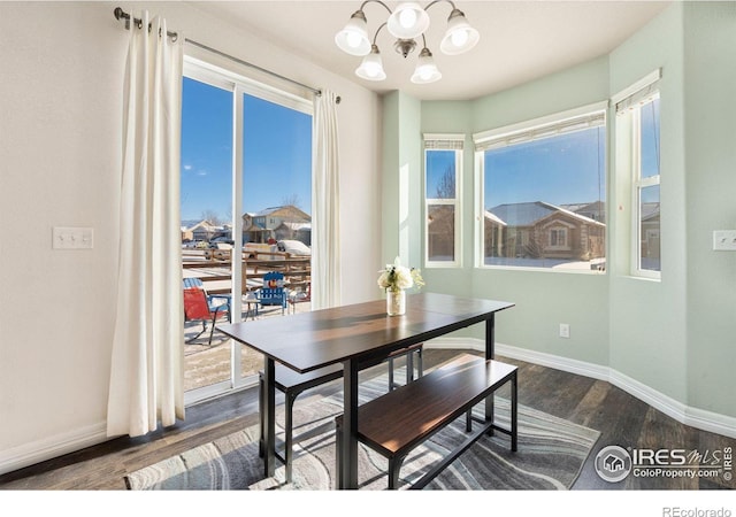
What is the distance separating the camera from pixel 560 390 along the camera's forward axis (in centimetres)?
275

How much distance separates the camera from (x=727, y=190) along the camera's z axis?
2.10 metres

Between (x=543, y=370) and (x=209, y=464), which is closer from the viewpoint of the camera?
(x=209, y=464)

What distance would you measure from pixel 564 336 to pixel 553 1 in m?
2.66

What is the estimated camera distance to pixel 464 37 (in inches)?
62.7

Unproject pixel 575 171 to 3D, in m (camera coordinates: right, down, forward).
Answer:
(1.93, -0.81, 3.20)

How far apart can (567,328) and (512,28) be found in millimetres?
2551

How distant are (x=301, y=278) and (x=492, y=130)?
2.50 meters

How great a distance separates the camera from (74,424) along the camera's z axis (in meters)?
1.93

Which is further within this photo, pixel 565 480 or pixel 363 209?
pixel 363 209

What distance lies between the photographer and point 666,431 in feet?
6.99

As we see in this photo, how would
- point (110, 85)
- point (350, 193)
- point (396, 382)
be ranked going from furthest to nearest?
point (350, 193)
point (396, 382)
point (110, 85)

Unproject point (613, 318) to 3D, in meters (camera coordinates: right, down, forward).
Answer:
(2.08, 0.51, 2.92)

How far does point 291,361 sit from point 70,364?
154cm

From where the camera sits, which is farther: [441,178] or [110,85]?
[441,178]

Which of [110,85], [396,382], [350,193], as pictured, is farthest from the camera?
[350,193]

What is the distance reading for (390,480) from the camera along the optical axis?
1282mm

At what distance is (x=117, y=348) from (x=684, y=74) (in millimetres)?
3872

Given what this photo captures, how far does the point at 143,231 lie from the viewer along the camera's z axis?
79.8 inches

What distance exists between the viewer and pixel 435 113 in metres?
3.83

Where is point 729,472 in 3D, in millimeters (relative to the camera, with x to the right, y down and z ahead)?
(1846, 1094, 1757)

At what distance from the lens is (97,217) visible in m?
1.98

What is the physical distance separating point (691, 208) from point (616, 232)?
26.5 inches
